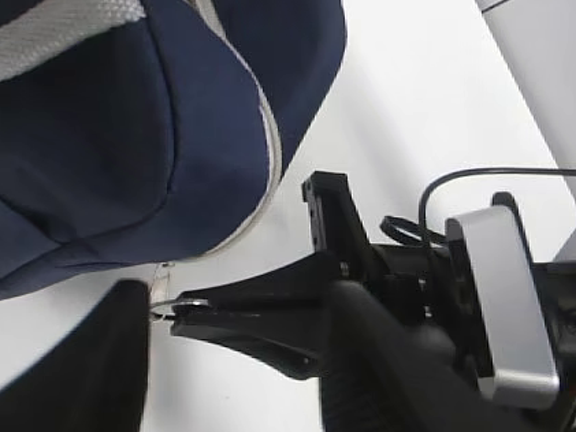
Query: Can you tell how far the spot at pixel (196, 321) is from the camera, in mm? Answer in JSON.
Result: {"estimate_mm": 270}
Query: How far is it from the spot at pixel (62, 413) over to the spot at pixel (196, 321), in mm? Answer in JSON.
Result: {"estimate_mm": 198}
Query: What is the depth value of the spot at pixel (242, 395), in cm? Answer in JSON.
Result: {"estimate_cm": 42.4}
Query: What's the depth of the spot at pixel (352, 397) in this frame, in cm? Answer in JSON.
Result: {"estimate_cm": 10.3}
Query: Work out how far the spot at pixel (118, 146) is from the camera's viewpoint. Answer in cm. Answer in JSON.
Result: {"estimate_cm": 19.3}
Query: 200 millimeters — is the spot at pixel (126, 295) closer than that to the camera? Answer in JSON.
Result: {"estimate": true}
